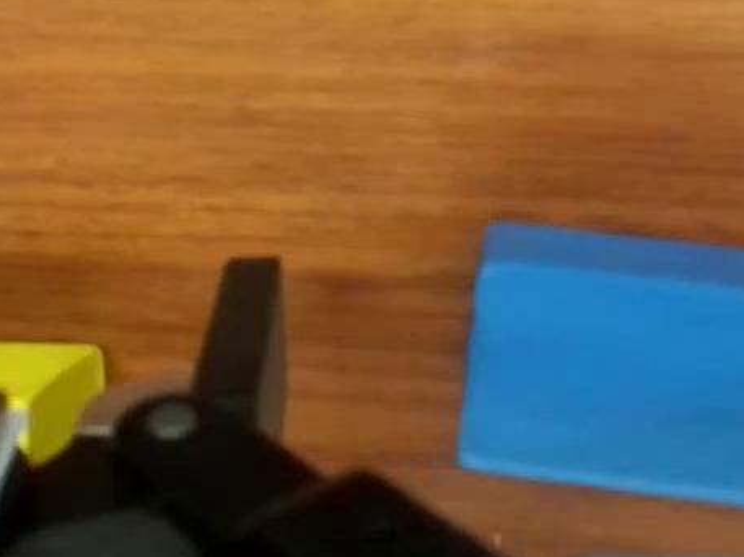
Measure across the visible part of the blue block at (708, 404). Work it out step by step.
Actual size ≈ 3.2 cm
Opposite edges: (696, 498), (729, 250)
Size in the image = √((729 - 696)² + (498 - 250)²) = 250 px
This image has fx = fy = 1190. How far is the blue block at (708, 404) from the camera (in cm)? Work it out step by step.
Depth = focal length · actual size / size in the image = 1190 · 3.2 / 250 = 15.2 cm
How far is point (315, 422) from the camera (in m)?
0.192
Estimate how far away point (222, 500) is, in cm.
10.3
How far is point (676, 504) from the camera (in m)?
0.188
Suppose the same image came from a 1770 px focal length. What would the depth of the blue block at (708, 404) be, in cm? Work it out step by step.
Depth = focal length · actual size / size in the image = 1770 · 3.2 / 250 = 22.7 cm
